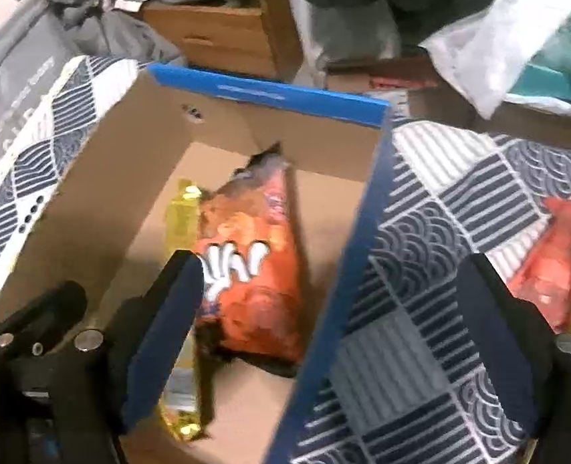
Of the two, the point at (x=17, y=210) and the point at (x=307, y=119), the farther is the point at (x=17, y=210).
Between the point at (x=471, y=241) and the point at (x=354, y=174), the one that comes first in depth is the point at (x=471, y=241).
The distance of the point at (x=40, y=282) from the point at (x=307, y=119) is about 254 millimetres.
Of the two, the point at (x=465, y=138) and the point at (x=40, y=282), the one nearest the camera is the point at (x=40, y=282).
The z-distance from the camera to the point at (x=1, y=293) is 260 millimetres.
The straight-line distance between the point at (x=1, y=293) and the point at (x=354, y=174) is 309 millimetres.
